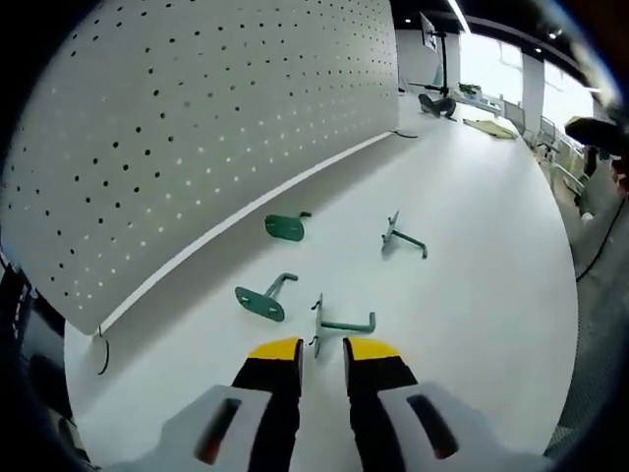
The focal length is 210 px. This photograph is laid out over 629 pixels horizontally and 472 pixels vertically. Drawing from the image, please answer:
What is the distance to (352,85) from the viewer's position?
0.274 meters

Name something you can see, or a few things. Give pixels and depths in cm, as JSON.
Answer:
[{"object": "white table", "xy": [491, 256], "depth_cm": 15.7}, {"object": "pegboard mounting plate", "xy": [197, 128], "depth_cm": 15.7}]

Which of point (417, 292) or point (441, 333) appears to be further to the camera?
point (417, 292)

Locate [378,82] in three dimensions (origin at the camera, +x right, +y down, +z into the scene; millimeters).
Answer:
(119, -316, 313)

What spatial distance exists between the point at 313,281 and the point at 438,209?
0.168 metres

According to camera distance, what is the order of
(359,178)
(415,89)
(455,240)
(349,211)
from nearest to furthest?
(455,240) → (349,211) → (359,178) → (415,89)

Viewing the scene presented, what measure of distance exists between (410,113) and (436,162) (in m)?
0.490

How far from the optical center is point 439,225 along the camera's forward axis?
0.197 meters

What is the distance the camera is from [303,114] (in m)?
0.242

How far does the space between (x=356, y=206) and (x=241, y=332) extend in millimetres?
178

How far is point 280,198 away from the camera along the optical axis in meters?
0.266

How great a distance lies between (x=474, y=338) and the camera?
110 mm

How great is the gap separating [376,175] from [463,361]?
0.256m

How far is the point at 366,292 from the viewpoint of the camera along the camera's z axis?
0.512ft

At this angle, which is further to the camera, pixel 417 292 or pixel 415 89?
pixel 415 89

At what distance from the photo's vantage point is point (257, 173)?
0.238 metres

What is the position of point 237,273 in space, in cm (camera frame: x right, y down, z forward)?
(-7.7, 3.1, 18.4)

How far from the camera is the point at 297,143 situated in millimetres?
260
